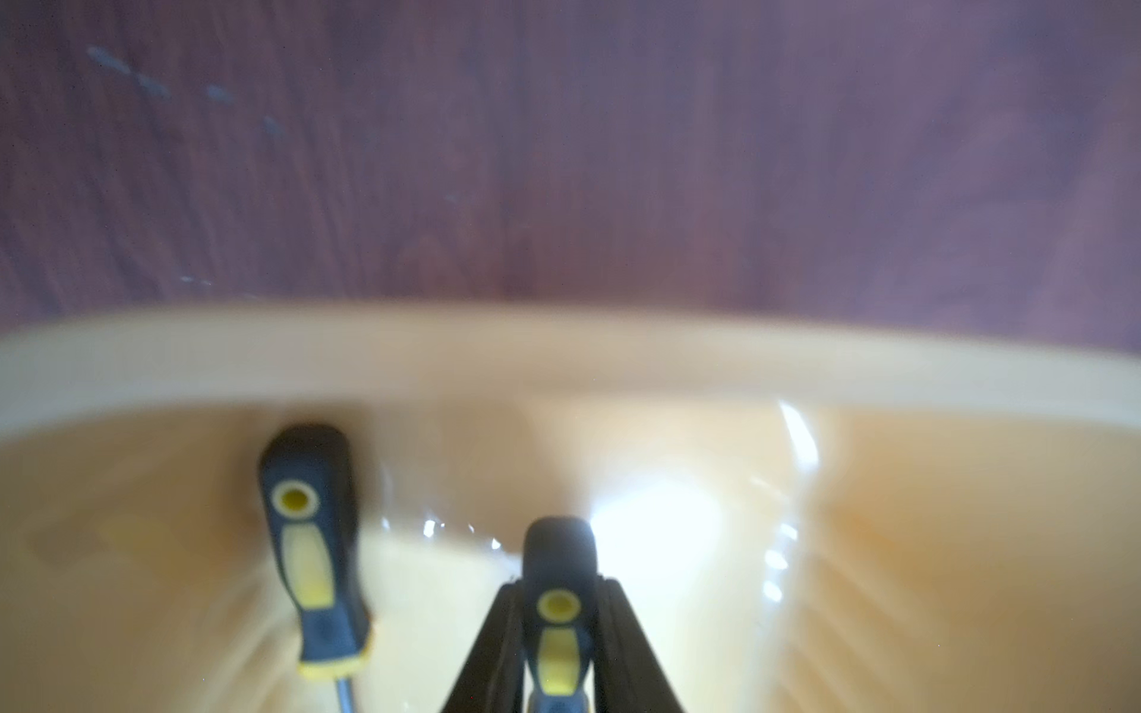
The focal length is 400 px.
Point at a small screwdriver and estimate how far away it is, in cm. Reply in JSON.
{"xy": [306, 469], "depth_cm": 8.5}
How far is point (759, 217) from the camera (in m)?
0.091
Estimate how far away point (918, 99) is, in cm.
8.6
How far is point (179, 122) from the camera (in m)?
0.076
